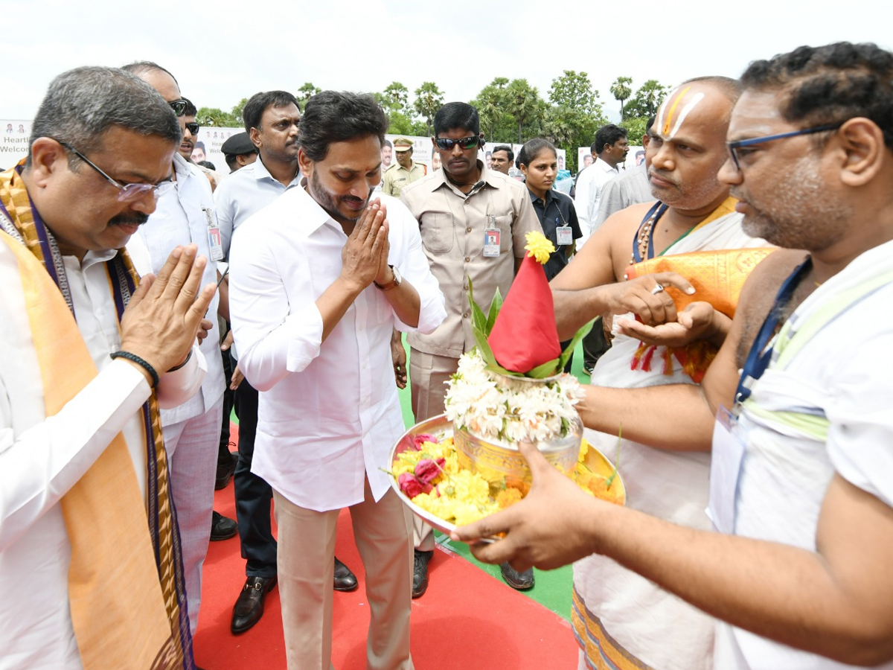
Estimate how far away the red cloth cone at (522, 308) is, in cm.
143.1
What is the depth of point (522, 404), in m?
1.431
